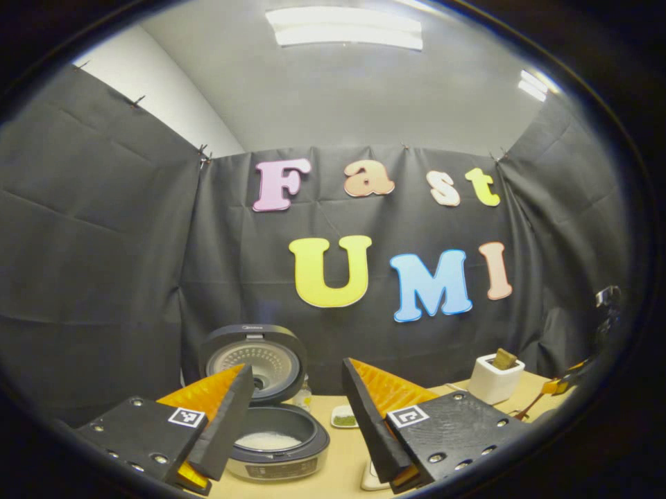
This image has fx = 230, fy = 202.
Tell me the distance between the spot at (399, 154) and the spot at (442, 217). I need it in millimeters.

approx. 478 mm

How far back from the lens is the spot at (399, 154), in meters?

approx. 1.104 m

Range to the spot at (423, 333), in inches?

approx. 31.0 in

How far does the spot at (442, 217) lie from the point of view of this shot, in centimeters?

approx. 94.3 cm

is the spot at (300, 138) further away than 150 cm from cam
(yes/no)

yes

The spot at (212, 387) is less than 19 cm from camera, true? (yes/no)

yes

